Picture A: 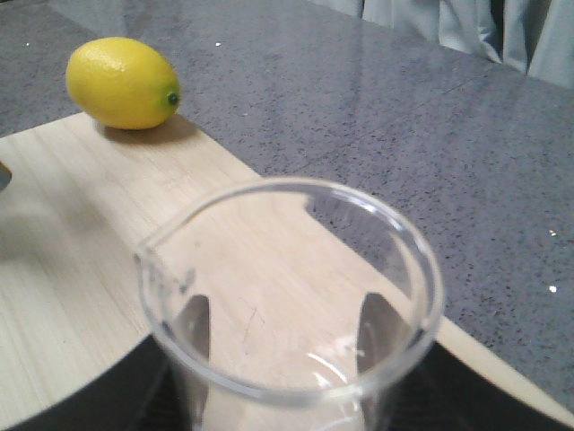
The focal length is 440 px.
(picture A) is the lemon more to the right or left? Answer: Left
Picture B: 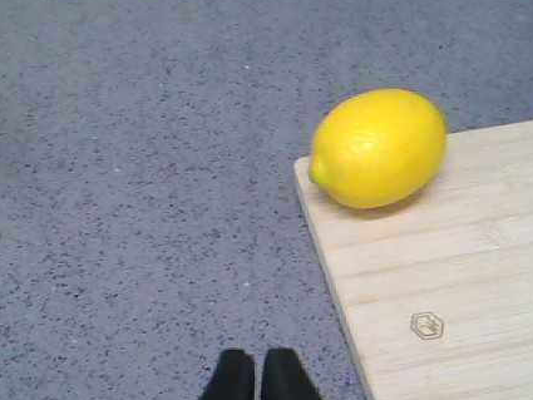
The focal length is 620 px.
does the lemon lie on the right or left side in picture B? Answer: Right
